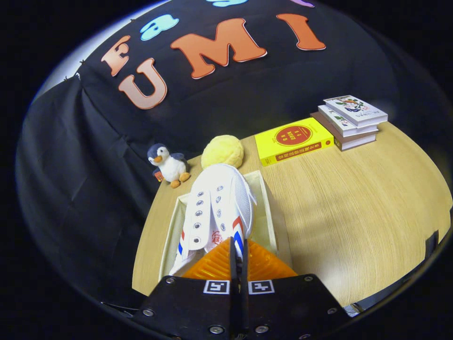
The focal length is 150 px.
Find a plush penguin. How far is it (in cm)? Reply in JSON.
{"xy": [169, 165], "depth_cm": 62.7}
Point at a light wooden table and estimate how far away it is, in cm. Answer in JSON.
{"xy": [356, 212], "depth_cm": 26.6}
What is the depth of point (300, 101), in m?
0.638
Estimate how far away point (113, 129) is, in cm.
75.7
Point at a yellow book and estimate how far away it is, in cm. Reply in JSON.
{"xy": [292, 140], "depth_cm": 50.7}
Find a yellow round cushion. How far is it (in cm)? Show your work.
Location: (222, 150)
Endpoints: (203, 152), (244, 151)
Size in the image = √((244 − 203)² + (152 − 151)²) = 41 px
Physical size ≈ 14.3 cm
Depth = focal length × physical size ÷ size in the image = 150 × 14.3 ÷ 41 = 52.3 cm
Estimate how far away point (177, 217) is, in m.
0.288
